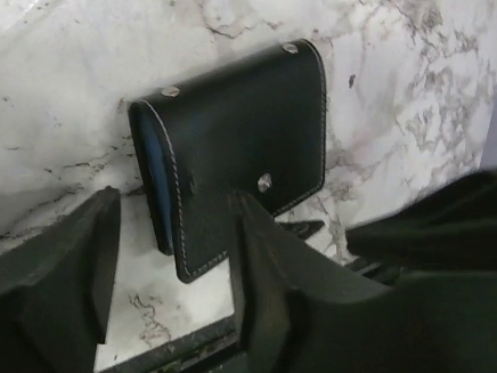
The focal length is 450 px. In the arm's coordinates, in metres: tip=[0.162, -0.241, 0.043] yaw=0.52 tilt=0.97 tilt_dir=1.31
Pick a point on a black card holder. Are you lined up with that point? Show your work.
Black card holder: pixel (241, 127)
Going straight down, the gripper lands at: (115, 179)
Gap right in the picture ~ 0.048 m
Gap up in the picture ~ 0.016 m
Picture right, in the arm's axes = (cos(yaw), sin(yaw)) = (cos(0.52), sin(0.52)) = (0.868, 0.497)
Picture up, in the arm's axes = (-sin(yaw), cos(yaw)) = (-0.497, 0.868)
Move = gap right * picture right + gap up * picture up = 0.048 * (0.868, 0.497) + 0.016 * (-0.497, 0.868) = (0.034, 0.038) m
New position = tip + move = (0.162, -0.241) + (0.034, 0.038) = (0.196, -0.203) m
Distance to move = sqrt(0.034**2 + 0.038**2) = 0.051 m
Lined up (within 0.02 m)? 0.051 >= 0.02, so no
